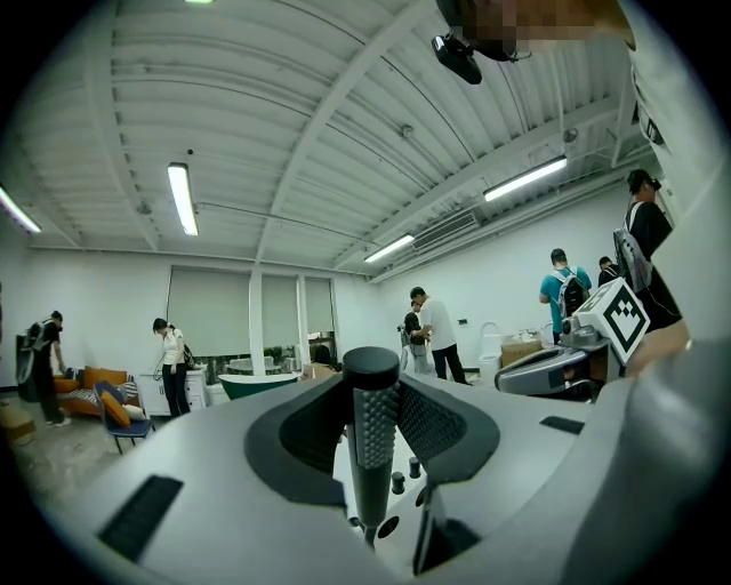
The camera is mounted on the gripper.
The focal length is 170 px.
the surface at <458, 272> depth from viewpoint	335.2cm
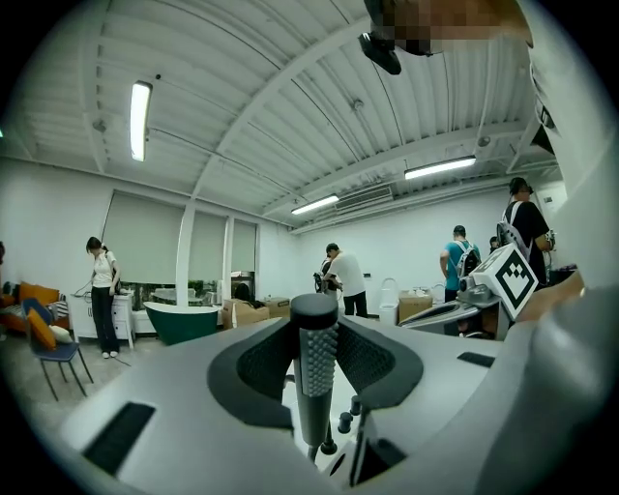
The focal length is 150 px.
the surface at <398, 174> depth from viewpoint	231.7cm
